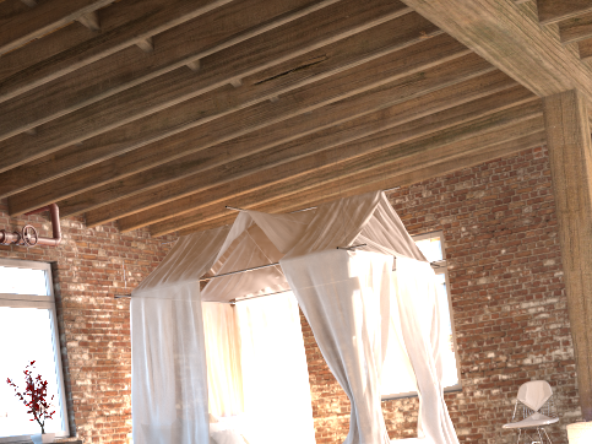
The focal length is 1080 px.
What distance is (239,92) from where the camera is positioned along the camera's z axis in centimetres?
866

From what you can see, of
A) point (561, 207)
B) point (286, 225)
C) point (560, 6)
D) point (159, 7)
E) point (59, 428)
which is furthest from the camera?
point (59, 428)

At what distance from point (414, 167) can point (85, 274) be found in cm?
364

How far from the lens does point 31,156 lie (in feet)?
29.1

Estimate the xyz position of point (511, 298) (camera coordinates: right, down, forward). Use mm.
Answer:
(2293, 827, 11718)

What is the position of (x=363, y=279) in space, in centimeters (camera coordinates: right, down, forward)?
(55, 47, 894)

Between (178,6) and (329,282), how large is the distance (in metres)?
2.85

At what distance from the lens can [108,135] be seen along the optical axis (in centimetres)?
923

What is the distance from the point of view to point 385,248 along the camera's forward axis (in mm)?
9684

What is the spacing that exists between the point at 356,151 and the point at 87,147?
2.74 meters

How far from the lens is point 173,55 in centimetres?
754

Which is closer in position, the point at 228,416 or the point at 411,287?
the point at 411,287

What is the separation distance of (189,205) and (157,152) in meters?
1.96

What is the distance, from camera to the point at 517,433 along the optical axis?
1151cm

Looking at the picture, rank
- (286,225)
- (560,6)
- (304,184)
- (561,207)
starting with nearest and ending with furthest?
(560,6), (561,207), (286,225), (304,184)

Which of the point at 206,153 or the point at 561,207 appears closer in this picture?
the point at 561,207

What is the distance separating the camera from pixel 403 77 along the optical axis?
930 cm

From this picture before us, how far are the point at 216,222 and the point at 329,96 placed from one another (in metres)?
4.18

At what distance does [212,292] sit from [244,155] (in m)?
1.59

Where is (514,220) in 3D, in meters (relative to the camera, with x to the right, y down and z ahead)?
(2.30, 0.00, 11.81)

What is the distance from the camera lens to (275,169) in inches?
439

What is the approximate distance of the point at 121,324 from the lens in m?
11.7

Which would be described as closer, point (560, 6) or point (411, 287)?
point (560, 6)
